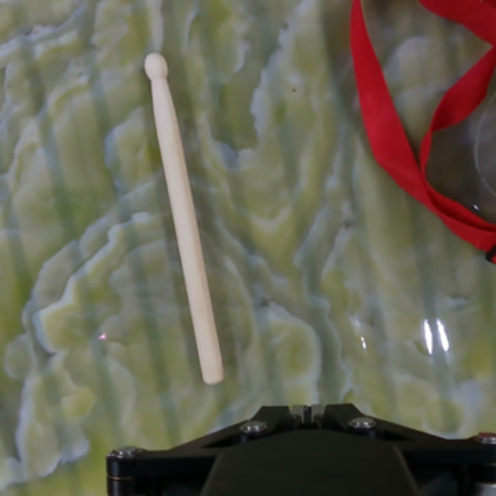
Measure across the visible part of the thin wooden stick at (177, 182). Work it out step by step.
True size: about 22.9 cm
Endpoints: (153, 53), (215, 383)
Size in pixels = sqrt((215 - 153)^2 + (383 - 53)^2) = 336 px
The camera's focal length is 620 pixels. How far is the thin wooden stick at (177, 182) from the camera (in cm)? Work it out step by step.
Depth = focal length * true size / size in pixels = 620 * 22.9 / 336 = 42.3 cm
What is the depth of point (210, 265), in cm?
44.2
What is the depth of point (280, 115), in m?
0.427
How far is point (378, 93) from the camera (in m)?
0.417
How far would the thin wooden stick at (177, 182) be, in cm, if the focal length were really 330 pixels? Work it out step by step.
Depth = focal length * true size / size in pixels = 330 * 22.9 / 336 = 22.5 cm
